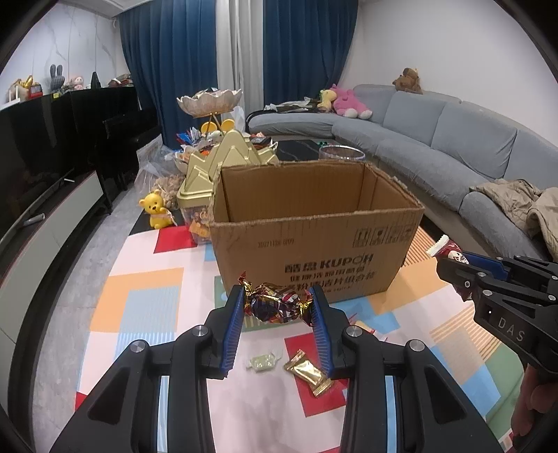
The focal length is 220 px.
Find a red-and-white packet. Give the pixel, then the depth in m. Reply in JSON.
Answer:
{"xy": [450, 249], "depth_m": 0.136}

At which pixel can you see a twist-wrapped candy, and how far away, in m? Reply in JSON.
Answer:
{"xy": [275, 305], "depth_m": 0.103}

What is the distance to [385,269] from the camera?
0.250m

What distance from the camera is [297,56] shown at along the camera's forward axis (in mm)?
1942

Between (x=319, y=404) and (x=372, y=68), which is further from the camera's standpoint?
(x=372, y=68)

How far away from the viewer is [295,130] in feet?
5.750

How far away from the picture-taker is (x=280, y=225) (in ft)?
0.600

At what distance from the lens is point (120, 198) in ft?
5.133

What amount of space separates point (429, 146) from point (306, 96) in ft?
5.558

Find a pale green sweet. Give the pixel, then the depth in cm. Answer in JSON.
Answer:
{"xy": [262, 361], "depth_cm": 21.4}

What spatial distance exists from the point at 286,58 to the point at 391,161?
2013mm

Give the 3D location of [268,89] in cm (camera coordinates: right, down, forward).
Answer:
(-9.4, -179.6, 216.4)

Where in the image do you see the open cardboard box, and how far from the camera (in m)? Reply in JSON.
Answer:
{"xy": [314, 240], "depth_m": 0.198}

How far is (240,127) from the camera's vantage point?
757mm

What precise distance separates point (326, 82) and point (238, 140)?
8.886 feet

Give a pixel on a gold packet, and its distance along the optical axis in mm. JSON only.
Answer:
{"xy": [310, 373], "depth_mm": 199}

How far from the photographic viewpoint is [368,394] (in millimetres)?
44

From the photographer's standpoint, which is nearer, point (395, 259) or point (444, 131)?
point (395, 259)

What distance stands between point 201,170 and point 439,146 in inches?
66.44

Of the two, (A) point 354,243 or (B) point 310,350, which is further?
(B) point 310,350

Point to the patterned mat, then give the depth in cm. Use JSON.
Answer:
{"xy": [146, 303], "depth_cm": 28.4}

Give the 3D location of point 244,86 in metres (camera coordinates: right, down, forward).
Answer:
(-0.376, -1.802, 2.087)

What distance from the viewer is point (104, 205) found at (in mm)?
1292
